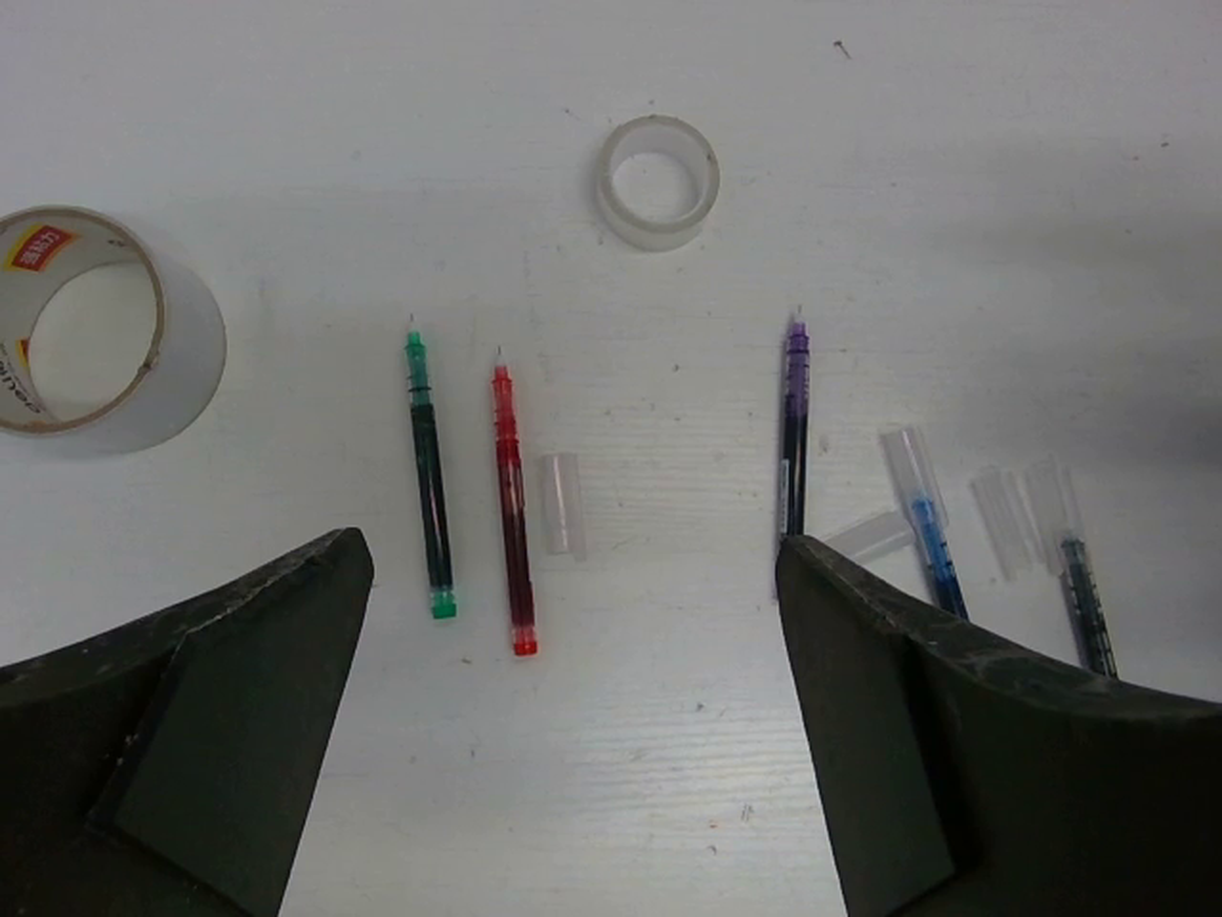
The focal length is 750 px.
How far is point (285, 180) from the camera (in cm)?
31.5
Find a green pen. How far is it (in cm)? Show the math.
Position in the image: (432, 478)
Opposite edges: (412, 329), (445, 618)
Size in pixels = sqrt((445 - 412)**2 + (618 - 329)**2) = 291 px
Physical size ~ 11.6 cm
Depth = focal length * physical size / size in pixels = 750 * 11.6 / 291 = 29.9 cm
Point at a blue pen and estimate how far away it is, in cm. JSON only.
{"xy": [928, 535], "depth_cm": 30.5}
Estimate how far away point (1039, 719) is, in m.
0.06
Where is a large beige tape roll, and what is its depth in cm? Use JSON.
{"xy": [86, 344], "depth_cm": 30.5}
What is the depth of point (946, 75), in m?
0.33
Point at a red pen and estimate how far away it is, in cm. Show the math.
Position in the image: (512, 512)
Opposite edges: (498, 354), (525, 656)
Size in pixels = sqrt((525 - 498)**2 + (656 - 354)**2) = 303 px
Physical size ~ 12.3 cm
Depth = focal length * physical size / size in pixels = 750 * 12.3 / 303 = 30.4 cm
